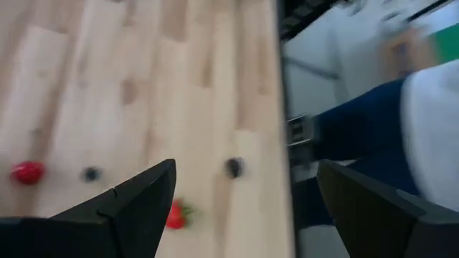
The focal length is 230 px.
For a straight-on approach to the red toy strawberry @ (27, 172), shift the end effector 191 millimetres left and 49 millimetres down.
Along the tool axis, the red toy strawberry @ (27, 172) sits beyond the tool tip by 82 millimetres.
